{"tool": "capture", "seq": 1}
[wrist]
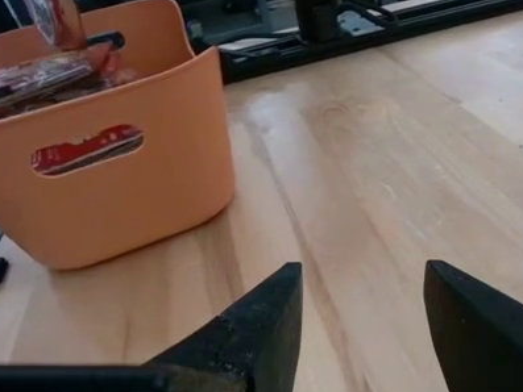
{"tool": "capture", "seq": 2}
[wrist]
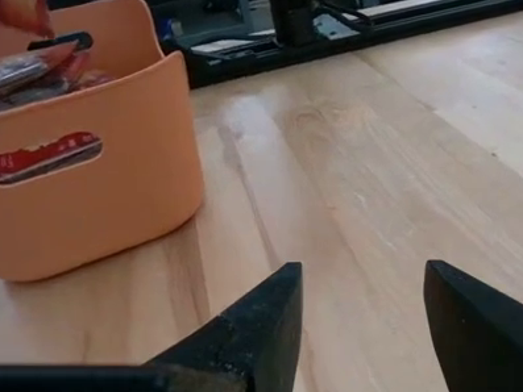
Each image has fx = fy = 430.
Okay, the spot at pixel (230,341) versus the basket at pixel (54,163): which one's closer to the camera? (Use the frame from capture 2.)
spot at pixel (230,341)

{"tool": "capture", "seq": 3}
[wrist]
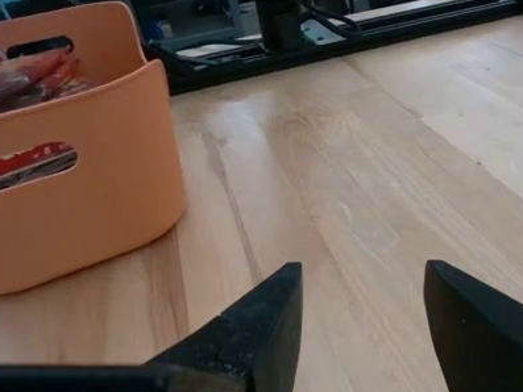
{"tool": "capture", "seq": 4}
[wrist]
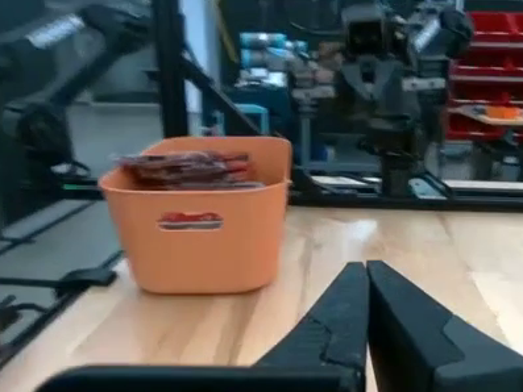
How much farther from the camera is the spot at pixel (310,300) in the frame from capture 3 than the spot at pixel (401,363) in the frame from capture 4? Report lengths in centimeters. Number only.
17.3

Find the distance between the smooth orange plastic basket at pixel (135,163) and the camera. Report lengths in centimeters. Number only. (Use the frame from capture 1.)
27.1

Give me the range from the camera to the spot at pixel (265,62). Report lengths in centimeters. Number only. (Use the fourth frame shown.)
258.4

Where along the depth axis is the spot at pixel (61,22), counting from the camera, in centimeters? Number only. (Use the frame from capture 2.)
44.6

